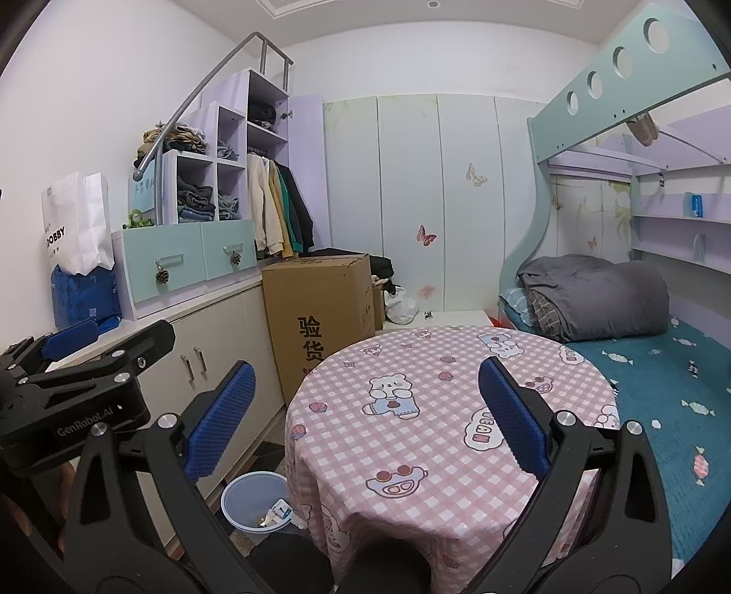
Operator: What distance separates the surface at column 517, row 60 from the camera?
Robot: 52.8 in
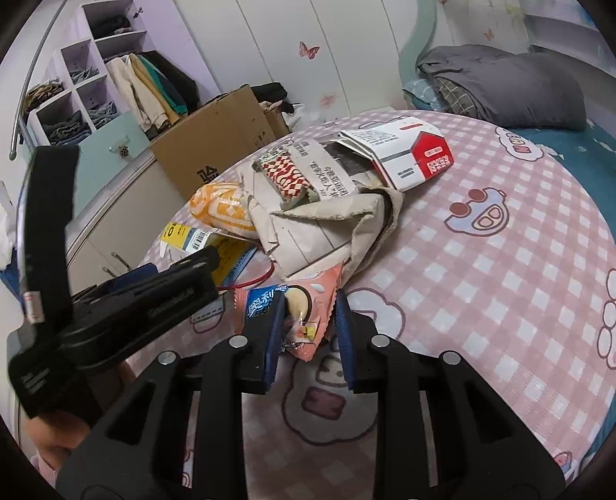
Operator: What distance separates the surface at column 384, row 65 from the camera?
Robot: 43.5 in
